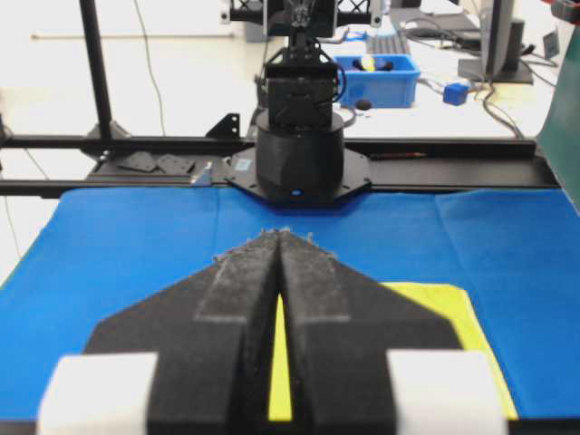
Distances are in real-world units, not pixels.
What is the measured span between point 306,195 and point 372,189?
0.11 meters

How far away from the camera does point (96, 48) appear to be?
0.85m

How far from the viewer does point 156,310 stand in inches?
3.65

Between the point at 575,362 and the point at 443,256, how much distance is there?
0.622ft

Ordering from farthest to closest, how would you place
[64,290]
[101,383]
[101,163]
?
[101,163]
[64,290]
[101,383]

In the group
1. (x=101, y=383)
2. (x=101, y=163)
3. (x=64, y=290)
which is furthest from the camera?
(x=101, y=163)

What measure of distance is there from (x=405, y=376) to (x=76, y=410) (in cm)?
4.4

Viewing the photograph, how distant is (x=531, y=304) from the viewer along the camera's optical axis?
1.974ft

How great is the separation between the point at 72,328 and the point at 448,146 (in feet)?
2.90

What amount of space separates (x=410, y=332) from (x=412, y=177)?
779 millimetres

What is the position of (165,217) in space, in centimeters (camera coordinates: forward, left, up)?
(73.3, 15.0, 1.1)

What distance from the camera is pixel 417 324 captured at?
0.293 ft

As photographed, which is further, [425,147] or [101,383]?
[425,147]

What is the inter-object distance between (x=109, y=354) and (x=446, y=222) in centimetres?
69.2

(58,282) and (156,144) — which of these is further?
(156,144)

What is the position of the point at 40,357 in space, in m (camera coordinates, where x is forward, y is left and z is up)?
(0.078, 0.033, -0.017)

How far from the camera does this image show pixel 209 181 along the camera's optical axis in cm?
81.7

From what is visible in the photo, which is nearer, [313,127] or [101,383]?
[101,383]

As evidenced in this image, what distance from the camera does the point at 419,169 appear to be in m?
0.87

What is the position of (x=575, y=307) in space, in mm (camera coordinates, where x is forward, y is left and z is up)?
(593, -292, -82)

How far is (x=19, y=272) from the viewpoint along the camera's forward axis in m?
0.62

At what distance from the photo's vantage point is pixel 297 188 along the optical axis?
0.76 meters

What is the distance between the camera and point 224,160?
86.2 cm
